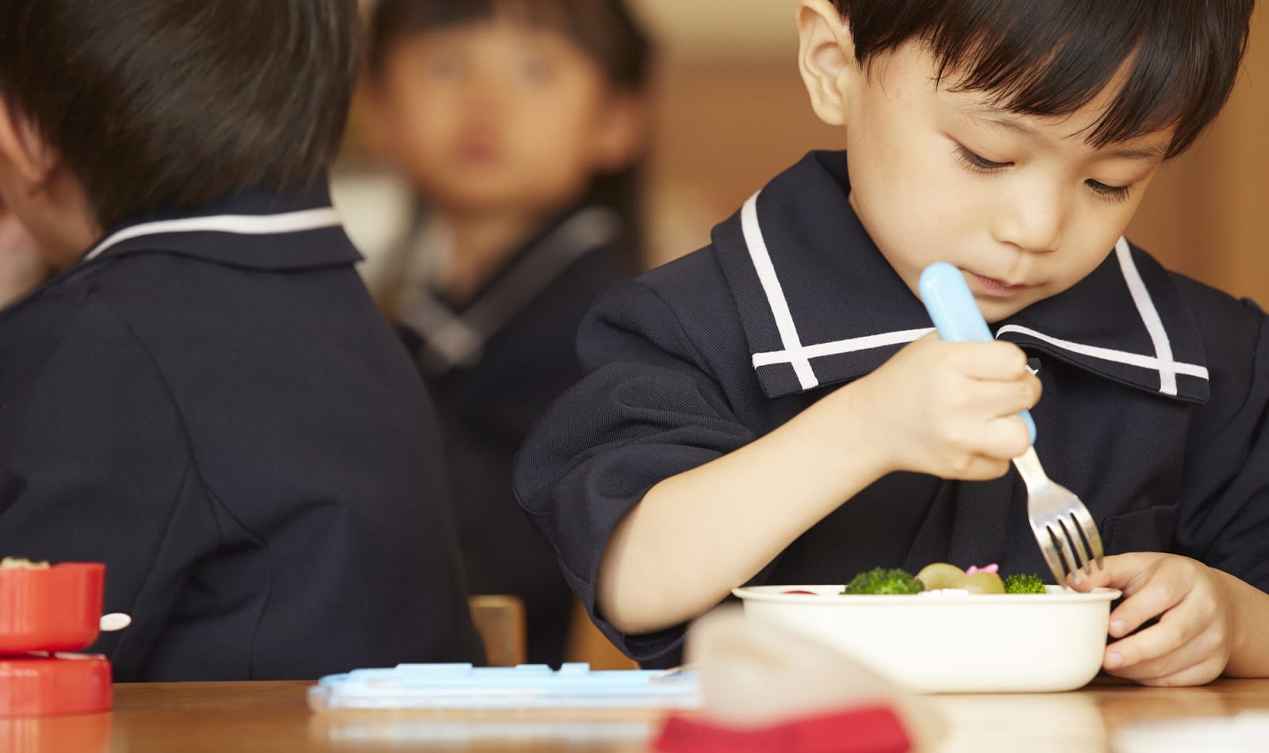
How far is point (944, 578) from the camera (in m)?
1.563
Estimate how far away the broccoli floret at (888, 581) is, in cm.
154.1
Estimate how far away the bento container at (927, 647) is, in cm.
153.1
